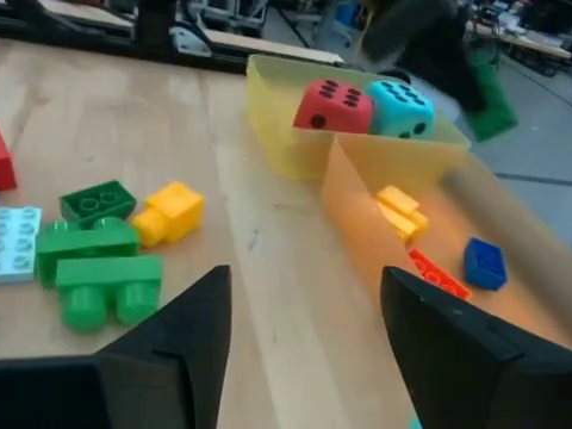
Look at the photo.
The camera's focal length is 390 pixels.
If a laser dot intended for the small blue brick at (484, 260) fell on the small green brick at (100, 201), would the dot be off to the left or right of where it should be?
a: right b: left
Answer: b
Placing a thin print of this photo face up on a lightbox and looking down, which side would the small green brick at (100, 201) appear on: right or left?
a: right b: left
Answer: b
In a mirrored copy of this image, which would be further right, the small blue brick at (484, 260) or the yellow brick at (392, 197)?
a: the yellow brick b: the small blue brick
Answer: a
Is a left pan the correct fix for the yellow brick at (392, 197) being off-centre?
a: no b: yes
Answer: a
